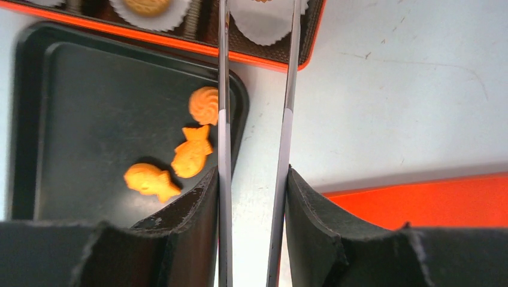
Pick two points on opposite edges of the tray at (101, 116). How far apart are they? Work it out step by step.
Actual size ≈ 17.2 cm
Opposite edges: (12, 119), (181, 131)
Apparent size = √((181 − 12)² + (131 − 119)²) = 169 px
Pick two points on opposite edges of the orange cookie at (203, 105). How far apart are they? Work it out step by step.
Actual size ≈ 3.9 cm
Opposite edges: (203, 124), (204, 87)
Apparent size = √((204 − 203)² + (124 − 87)²) = 37 px
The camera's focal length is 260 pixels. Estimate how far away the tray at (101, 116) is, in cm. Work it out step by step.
Depth = focal length × actual size ÷ apparent size = 260 × 17.2 ÷ 169 = 26.5 cm
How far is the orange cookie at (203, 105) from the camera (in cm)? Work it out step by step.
Depth = focal length × actual size ÷ apparent size = 260 × 3.9 ÷ 37 = 27.4 cm
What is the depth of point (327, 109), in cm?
28.0
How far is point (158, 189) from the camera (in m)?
0.290
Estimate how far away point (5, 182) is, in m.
0.307
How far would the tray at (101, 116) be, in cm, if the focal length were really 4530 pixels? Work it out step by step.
Depth = focal length × actual size ÷ apparent size = 4530 × 17.2 ÷ 169 = 461.0 cm
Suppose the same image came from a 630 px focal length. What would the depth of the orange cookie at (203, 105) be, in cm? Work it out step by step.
Depth = focal length × actual size ÷ apparent size = 630 × 3.9 ÷ 37 = 66.4 cm
